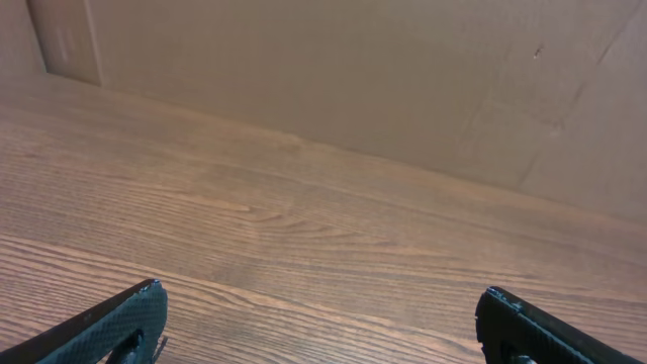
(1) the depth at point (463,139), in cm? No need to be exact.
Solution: About 59 centimeters
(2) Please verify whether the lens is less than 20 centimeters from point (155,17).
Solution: No
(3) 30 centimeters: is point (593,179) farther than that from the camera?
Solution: Yes
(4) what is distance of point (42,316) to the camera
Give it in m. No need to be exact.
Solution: About 0.23 meters
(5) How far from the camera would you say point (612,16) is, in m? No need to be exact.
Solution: About 0.47 meters
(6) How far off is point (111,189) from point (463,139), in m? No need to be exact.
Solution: About 0.54 meters
